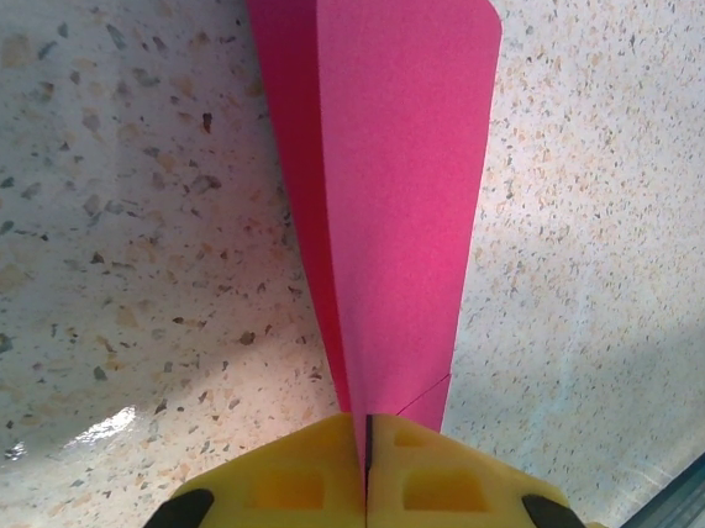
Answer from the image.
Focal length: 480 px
**I want to know how far the spot at pixel (40,152) is from the camera. Give it in meters. Format: JSON**
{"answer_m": 0.079}

**Tell me which of the spot at pixel (525,485) and the spot at pixel (341,344) sits nearer to the lens. Format: JSON**
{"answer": "spot at pixel (525,485)"}

**Verify: the spot at pixel (593,296) has smaller depth from the camera than the spot at pixel (115,12). Format: JSON**
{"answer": false}

**Is the spot at pixel (56,311) or is the spot at pixel (635,83) the farther one from the camera? Format: JSON**
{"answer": "spot at pixel (635,83)"}

